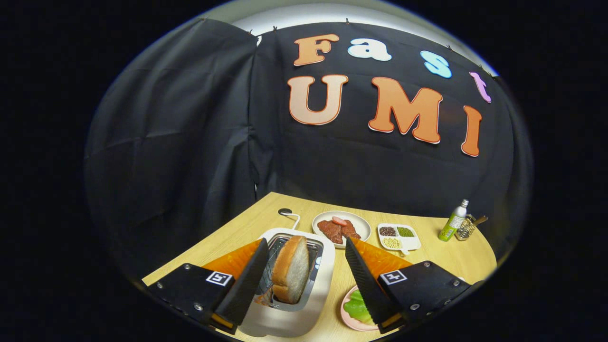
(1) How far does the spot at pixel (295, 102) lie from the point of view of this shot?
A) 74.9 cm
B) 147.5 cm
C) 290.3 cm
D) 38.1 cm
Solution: A
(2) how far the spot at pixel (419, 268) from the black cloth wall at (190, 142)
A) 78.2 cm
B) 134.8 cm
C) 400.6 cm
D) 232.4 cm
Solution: A
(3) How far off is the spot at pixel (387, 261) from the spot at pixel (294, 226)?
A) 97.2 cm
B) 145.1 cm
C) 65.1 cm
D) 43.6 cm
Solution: D
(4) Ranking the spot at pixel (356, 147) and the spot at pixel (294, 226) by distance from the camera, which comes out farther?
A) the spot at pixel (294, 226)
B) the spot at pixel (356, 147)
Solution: B
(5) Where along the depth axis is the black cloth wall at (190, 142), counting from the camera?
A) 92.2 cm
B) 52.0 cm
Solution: B
